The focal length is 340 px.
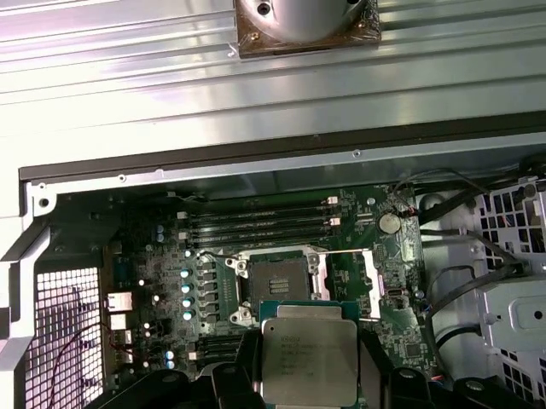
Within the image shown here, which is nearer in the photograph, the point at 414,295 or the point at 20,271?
the point at 20,271

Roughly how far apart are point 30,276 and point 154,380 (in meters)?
0.164

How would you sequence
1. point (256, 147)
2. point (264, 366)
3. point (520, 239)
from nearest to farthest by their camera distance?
point (264, 366) < point (256, 147) < point (520, 239)

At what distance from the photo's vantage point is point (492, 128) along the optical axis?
0.616 feet

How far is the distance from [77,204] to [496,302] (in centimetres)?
31.0

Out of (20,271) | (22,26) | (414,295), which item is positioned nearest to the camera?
(20,271)

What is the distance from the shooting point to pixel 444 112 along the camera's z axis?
36.1 cm

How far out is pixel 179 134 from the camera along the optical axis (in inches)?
14.96

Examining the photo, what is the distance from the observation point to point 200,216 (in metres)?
0.341

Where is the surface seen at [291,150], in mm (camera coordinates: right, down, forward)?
(11, -35, 193)

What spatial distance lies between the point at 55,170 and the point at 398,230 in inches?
11.35

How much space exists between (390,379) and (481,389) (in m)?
0.025

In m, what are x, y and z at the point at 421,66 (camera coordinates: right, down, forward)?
(0.166, -0.159, 0.369)

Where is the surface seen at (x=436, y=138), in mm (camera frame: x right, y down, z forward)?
(93, -41, 189)

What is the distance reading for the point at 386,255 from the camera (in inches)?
12.97

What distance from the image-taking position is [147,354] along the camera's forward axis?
0.331 metres

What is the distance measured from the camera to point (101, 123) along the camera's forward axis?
38.9 cm

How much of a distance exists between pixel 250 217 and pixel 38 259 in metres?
0.180

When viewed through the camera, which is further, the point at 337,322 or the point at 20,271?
the point at 20,271

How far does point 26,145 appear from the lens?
39.3cm

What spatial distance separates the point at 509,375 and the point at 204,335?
11.36 inches

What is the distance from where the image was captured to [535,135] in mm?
186

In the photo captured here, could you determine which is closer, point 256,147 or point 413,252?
point 256,147
